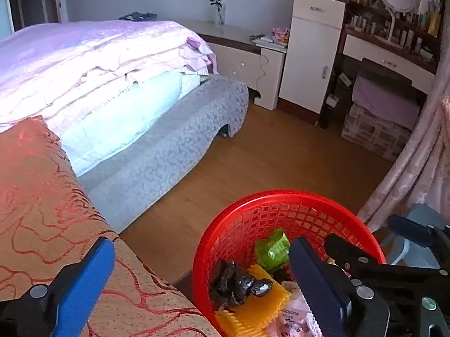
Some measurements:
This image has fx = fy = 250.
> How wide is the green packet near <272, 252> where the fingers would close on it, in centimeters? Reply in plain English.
The green packet near <272, 252> is approximately 4.8 cm in width.
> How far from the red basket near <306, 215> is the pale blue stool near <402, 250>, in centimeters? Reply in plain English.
A straight line from the pale blue stool near <402, 250> to the red basket near <306, 215> would be 53.1 cm long.
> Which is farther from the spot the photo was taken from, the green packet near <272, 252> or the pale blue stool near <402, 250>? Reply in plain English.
Of the green packet near <272, 252> and the pale blue stool near <402, 250>, the one farther from the camera is the pale blue stool.
